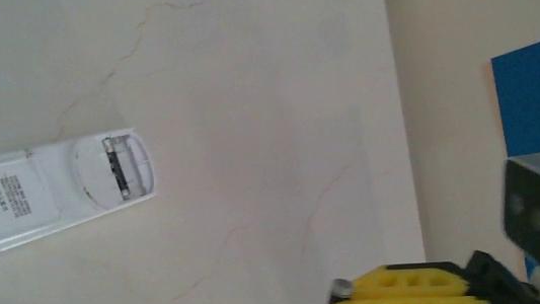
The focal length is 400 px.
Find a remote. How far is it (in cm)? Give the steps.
Location: (37, 197)
Endpoints: (30, 150), (48, 234)
Apparent size = √((48 − 30)² + (234 − 150)²) = 86 px
Real size ≈ 5.2 cm
Distance = focal length × real size ÷ apparent size = 400 × 5.2 ÷ 86 = 24.2 cm
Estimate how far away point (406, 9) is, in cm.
72.8
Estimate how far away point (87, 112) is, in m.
0.286
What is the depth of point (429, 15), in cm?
70.2
